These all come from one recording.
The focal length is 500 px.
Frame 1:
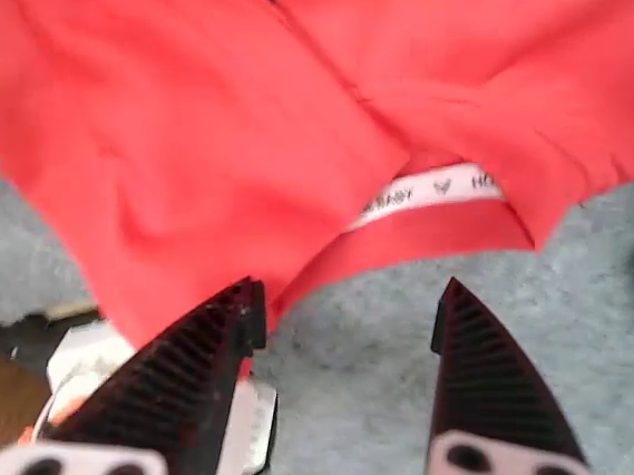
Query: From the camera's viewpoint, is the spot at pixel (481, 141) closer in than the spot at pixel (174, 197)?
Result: yes
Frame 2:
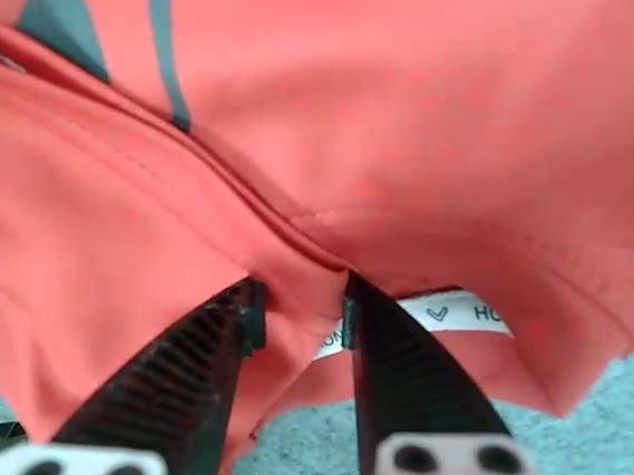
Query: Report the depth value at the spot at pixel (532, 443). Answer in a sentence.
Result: It's roughly 16.6 centimeters from the lens.
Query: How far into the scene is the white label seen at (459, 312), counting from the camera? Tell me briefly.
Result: About 12.0 centimeters from the camera.
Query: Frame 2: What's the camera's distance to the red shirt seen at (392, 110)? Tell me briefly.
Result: About 10.5 centimeters.
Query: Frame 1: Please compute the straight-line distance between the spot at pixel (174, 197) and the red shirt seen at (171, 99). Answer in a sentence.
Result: I get 3.5 centimeters.
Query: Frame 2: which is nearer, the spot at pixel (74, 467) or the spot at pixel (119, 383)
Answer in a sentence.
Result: That's the spot at pixel (74, 467).
